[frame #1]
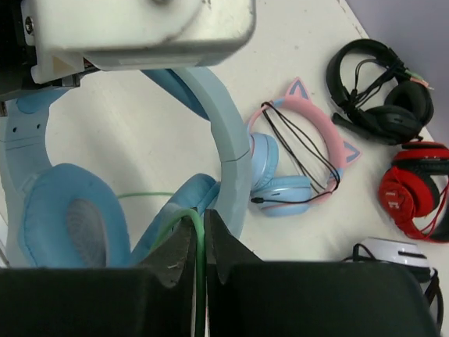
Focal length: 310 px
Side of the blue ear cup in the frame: left.
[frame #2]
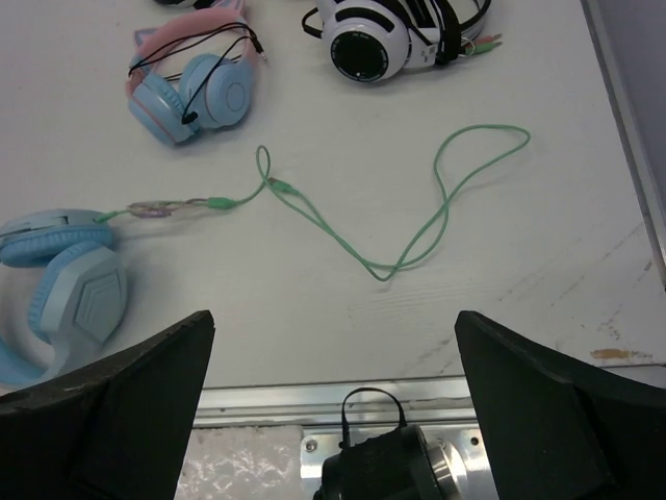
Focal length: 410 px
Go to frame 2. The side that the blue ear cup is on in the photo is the left.
